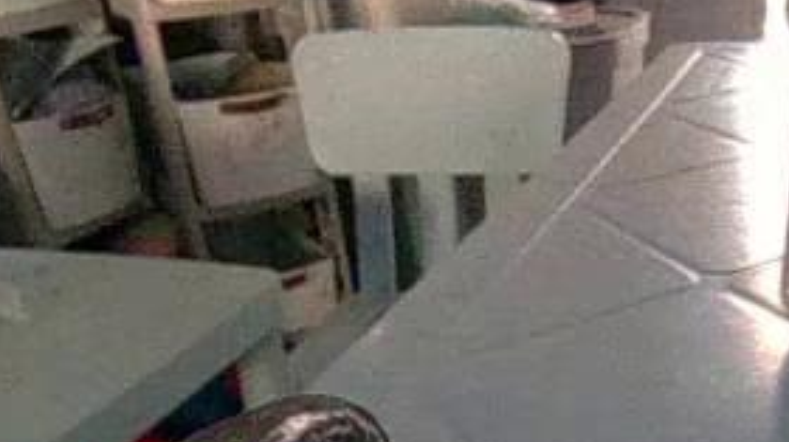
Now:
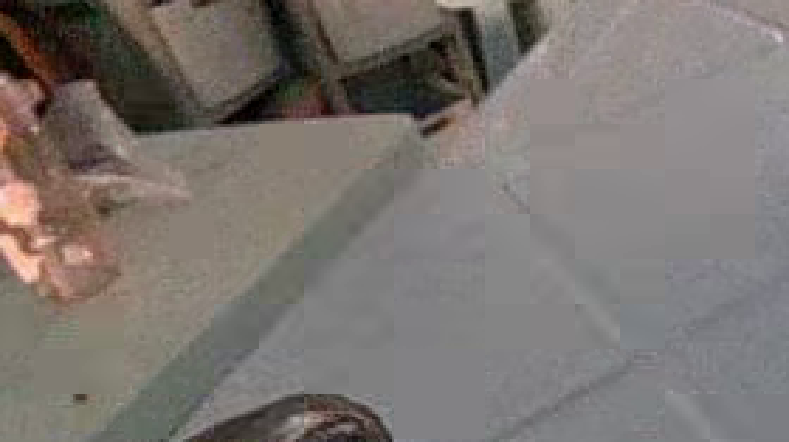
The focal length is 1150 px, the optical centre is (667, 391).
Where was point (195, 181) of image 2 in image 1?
[33, 304]
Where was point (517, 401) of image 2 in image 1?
out of view
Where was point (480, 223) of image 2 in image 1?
[398, 423]
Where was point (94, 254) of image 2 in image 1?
out of view
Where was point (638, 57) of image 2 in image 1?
[558, 276]
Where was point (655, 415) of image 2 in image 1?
out of view
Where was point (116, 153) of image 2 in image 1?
out of view
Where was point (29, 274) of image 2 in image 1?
out of view
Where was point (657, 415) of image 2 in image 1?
out of view
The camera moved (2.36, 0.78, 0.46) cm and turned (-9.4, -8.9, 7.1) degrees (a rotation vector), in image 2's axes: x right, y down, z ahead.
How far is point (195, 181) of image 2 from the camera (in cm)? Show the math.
In image 1: (33, 304)
Lens distortion: small
With the camera's turn undone = (33, 304) rotated by (9.4, 8.9, -7.1) degrees = (222, 189)
Parallax in x = 222 - 195 = 27 px
Pixels from centre = 222 - 667 = -445 px
Depth = (focal length * move right - pixels from centre * move ahead) / parallax = (1150 * 2.36 - (-445) * 0.46) / 27 = (2714 - (-204.7)) / 27 = 2918.7 / 27 = 108.1 cm
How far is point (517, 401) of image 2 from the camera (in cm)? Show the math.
In image 1: out of view, so can't triangulate
Depth by eye ≈ 21.7 cm
